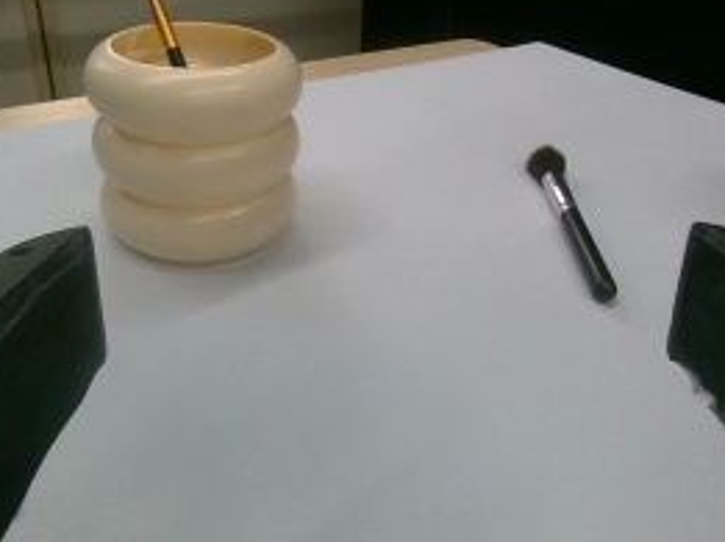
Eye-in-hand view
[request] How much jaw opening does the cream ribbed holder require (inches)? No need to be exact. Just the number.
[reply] 4
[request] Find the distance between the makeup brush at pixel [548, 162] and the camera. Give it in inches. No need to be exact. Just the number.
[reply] 16
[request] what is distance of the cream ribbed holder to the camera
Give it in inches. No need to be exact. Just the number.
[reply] 10
